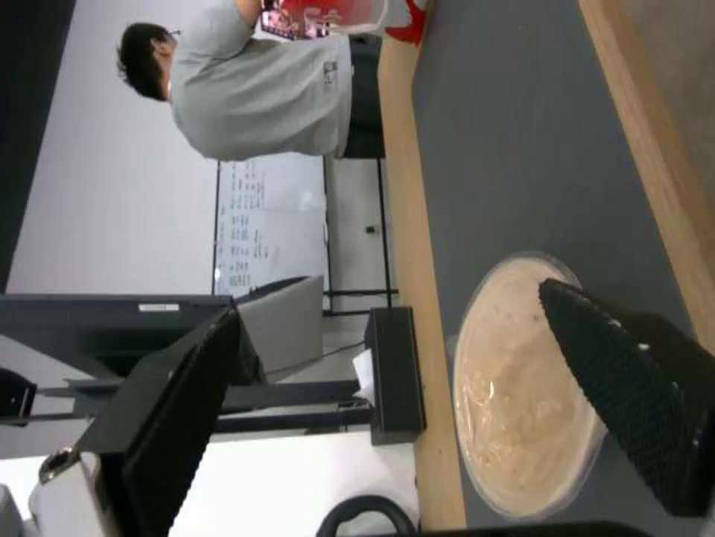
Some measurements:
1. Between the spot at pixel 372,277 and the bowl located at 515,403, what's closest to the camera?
The bowl located at 515,403.
